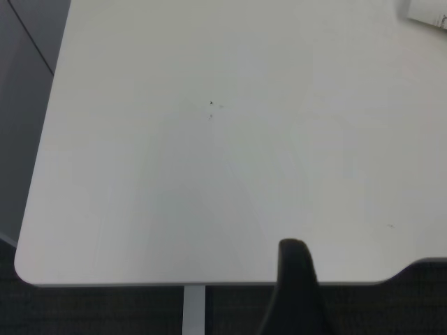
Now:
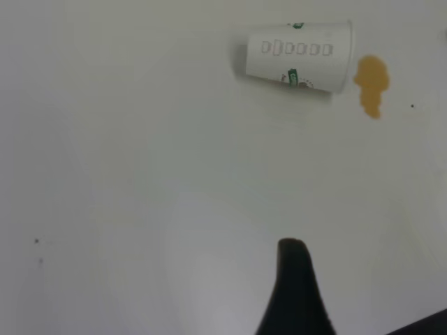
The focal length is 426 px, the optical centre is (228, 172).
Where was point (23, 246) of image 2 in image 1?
[197, 105]
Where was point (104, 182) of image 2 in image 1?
[266, 75]
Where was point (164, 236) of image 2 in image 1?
[306, 123]
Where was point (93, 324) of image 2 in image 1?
[236, 169]
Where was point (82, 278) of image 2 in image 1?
[235, 136]
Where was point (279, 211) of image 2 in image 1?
[416, 127]
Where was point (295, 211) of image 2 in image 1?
[433, 130]
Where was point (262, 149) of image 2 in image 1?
[411, 76]
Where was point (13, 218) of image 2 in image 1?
[195, 85]
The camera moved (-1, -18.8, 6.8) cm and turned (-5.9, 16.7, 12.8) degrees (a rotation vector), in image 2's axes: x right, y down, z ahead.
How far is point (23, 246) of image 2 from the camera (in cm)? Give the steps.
In image 1: (197, 105)
Lens distortion: small
Without the rotation = (197, 105) rotated by (5.9, -16.7, -12.8) degrees = (43, 77)
Parallax in y = 77 - 246 = -169 px
Pixels from centre = 77 - 172 = -95 px
Depth = (focal length · move down - pixels from centre · move ahead) / parallax = (426 · (-18.8) - (-95) · 6.8) / (-169) = (-8008.8 - (-646)) / (-169) = -7362.8 / (-169) = 43.6 cm
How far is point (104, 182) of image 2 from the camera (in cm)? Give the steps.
In image 1: (266, 75)
Lens distortion: small
Without the rotation = (266, 75) rotated by (5.9, -16.7, -12.8) degrees = (112, 33)
Parallax in y = 33 - 182 = -149 px
Pixels from centre = 33 - 172 = -139 px
Depth = (focal length · move down - pixels from centre · move ahead) / parallax = (426 · (-18.8) - (-139) · 6.8) / (-149) = (-8008.8 - (-945.2)) / (-149) = -7063.6 / (-149) = 47.4 cm
